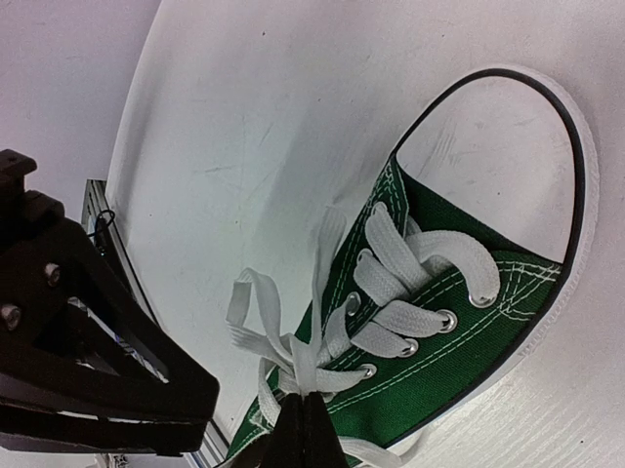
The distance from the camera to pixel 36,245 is 82 mm.
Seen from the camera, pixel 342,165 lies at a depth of 184 mm.
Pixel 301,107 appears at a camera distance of 205 mm.
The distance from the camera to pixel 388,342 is 107 mm.
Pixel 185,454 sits 310 mm from the camera.
